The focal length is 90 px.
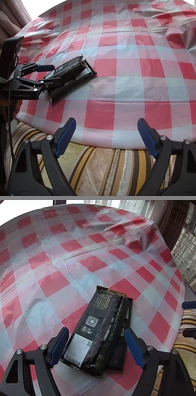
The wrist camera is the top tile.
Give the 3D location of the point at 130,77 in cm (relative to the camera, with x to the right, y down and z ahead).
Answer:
(6.8, -4.3, 18.3)

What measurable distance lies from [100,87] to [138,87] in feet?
0.260

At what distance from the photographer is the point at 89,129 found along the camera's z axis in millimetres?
167

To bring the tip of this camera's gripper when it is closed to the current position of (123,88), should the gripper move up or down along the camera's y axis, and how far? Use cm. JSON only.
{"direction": "up", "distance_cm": 4.9}

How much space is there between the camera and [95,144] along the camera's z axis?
15.2 cm

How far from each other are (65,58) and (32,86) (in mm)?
160

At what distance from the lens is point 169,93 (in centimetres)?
14.7

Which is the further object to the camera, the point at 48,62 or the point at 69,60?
the point at 48,62

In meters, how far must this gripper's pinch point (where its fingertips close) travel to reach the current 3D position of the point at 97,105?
0.055

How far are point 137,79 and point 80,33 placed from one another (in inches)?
11.66

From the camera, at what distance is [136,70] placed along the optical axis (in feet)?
0.608

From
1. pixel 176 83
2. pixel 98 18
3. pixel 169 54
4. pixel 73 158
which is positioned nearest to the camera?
pixel 73 158

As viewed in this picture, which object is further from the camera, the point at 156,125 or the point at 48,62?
the point at 48,62

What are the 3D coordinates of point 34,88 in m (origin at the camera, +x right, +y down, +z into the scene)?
(-0.109, -0.015, 0.132)

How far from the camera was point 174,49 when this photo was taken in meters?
0.174

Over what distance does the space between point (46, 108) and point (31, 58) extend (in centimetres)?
34.6

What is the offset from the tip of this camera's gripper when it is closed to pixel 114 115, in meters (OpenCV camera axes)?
(0.016, 0.001, 0.036)

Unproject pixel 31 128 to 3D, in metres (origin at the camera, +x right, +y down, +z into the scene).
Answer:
(-0.189, 0.085, 0.202)

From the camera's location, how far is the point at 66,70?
0.648 ft

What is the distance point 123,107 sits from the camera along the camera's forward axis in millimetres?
166

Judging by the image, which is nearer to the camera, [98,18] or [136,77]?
[136,77]

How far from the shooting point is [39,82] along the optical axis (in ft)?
0.498

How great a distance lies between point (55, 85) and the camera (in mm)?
188

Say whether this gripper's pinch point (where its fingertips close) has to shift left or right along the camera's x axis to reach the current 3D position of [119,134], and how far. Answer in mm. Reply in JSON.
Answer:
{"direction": "right", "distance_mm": 22}

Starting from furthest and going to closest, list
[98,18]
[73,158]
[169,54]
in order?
[98,18]
[169,54]
[73,158]

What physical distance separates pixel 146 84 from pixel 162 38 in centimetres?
19.9

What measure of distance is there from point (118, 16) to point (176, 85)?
13.42 inches
